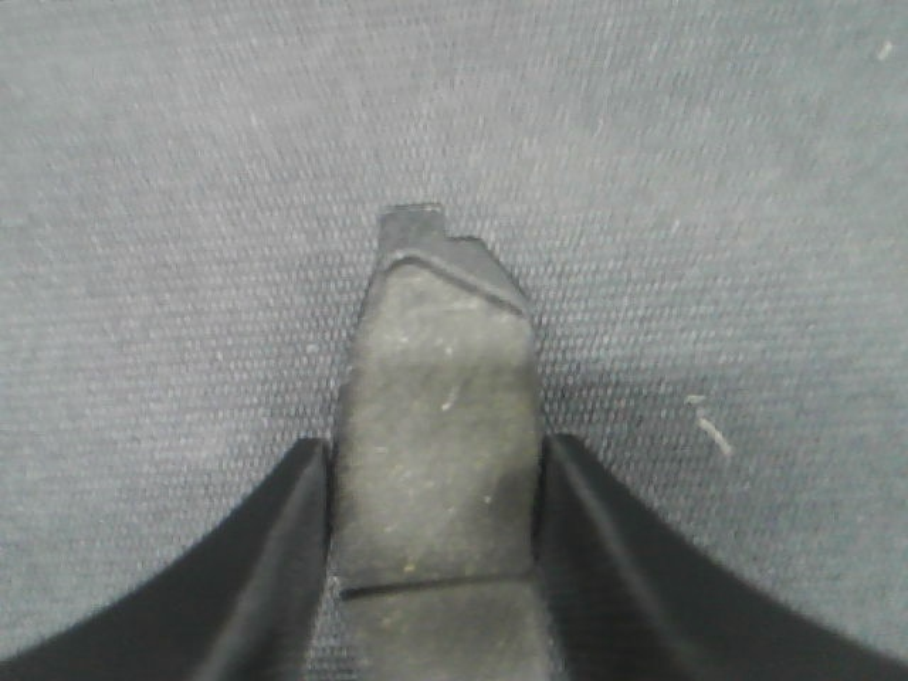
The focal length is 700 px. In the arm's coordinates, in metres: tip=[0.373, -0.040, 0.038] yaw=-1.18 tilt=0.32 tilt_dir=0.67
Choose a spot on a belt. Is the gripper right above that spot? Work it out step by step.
Belt: pixel (443, 440)
Where the gripper would land: (439, 482)
Offset right in the image ≈ 0.001 m
Offset up in the image ≈ 0.007 m
Image right, in the arm's axes = (cos(yaw), sin(yaw)) = (cos(-1.18), sin(-1.18)) = (0.381, -0.925)
Image up, in the arm's axes = (-sin(yaw), cos(yaw)) = (0.925, 0.381)
Move = offset right × image right + offset up × image up = 0.001 × (0.381, -0.925) + 0.007 × (0.925, 0.381) = (0.007, 0.002) m
Target = tip + move = (0.373, -0.040) + (0.007, 0.002) = (0.380, -0.038) m
Distance to move = √(0.007² + 0.002²) = 0.007 m
Lined up (within 0.02 m)? 0.007 < 0.02, so yes
